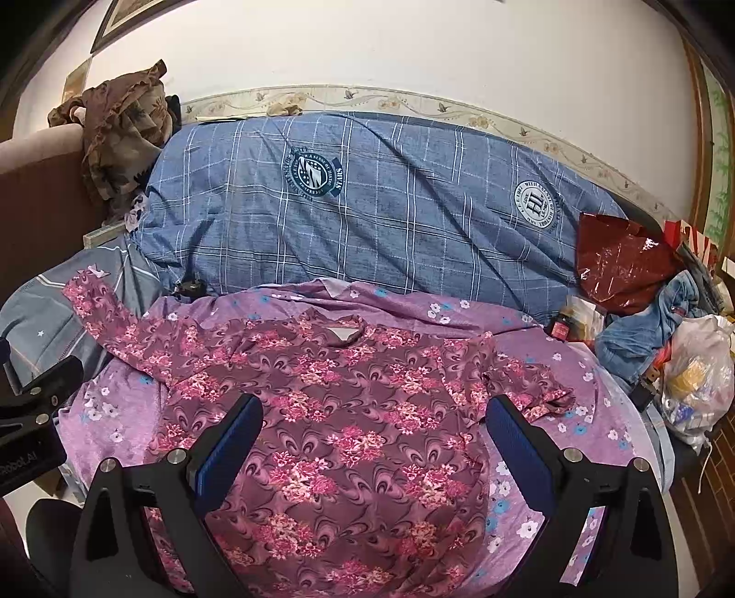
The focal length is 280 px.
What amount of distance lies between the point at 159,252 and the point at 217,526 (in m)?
0.633

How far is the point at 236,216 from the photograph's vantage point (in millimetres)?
565

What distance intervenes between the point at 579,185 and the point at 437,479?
0.780m

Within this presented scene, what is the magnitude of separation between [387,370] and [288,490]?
0.231 metres

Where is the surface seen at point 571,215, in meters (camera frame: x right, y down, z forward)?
(0.525, -0.261, 0.577)

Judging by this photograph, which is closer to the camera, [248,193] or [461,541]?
[461,541]

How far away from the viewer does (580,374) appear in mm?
461

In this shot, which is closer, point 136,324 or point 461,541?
point 461,541

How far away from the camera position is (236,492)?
253mm

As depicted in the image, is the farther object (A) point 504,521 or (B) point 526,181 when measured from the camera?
(B) point 526,181

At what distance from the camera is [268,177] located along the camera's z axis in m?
0.550

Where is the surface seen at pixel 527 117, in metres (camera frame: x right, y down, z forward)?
(0.529, -0.675, 0.681)

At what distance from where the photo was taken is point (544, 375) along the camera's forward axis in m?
0.456

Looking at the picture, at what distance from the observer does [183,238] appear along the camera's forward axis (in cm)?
55.1

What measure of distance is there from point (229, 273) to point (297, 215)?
210 millimetres

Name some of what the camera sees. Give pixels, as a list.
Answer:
- red plastic bag (620,262)
- white bag (698,373)

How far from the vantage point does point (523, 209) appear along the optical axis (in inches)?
23.04

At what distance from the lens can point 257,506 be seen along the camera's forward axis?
0.798 ft
